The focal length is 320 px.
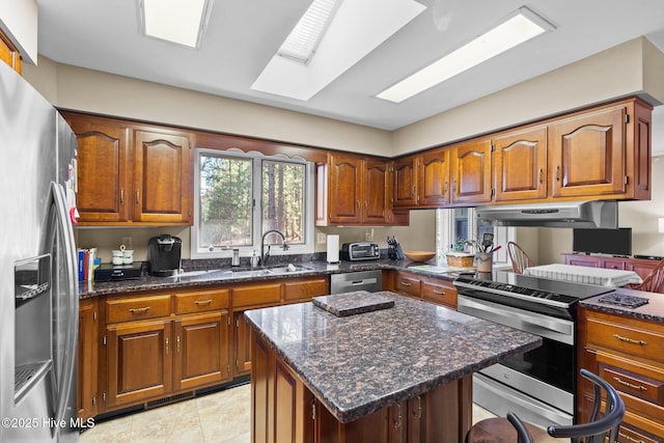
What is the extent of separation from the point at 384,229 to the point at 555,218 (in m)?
2.08

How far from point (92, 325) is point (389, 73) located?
2700mm

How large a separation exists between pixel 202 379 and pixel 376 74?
2670 millimetres

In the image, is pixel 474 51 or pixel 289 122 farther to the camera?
pixel 289 122

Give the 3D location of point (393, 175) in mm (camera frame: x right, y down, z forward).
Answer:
(757, -560, 3977)

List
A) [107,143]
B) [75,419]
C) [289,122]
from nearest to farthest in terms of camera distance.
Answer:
[75,419] → [107,143] → [289,122]

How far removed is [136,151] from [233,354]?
180cm

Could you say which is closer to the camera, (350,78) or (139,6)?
(139,6)

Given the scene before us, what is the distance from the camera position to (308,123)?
338cm

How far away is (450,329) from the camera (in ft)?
4.61

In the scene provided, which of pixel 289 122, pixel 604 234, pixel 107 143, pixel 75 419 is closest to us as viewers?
pixel 75 419

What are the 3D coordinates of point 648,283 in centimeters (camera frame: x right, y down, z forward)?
(264, 52, 270)

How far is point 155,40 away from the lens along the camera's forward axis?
6.63 ft

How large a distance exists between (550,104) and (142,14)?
2.75 metres

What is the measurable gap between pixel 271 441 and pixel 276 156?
8.62 feet

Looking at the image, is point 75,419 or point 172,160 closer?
point 75,419

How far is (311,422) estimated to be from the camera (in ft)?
3.54

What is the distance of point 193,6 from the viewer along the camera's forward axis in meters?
1.78

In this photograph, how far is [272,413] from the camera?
53.6 inches

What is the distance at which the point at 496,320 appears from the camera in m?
2.42

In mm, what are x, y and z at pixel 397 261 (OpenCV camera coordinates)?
(767, 471, 3773)

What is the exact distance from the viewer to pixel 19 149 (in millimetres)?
908

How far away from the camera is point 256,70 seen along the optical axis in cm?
240
